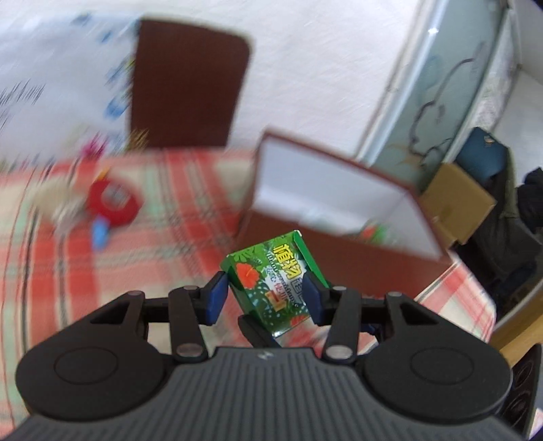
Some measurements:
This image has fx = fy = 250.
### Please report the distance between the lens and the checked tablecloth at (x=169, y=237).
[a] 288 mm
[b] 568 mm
[a] 288 mm

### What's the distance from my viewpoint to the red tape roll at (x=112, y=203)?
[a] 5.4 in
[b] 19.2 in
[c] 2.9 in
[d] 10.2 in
[d] 10.2 in

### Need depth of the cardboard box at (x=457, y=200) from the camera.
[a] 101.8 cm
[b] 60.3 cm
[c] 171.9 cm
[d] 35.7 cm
[a] 101.8 cm

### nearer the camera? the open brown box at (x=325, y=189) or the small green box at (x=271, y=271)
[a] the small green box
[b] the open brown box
[a] the small green box

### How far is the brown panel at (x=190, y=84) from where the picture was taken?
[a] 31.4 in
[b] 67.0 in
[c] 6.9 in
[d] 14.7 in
[d] 14.7 in

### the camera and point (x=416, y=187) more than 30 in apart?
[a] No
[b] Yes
[b] Yes

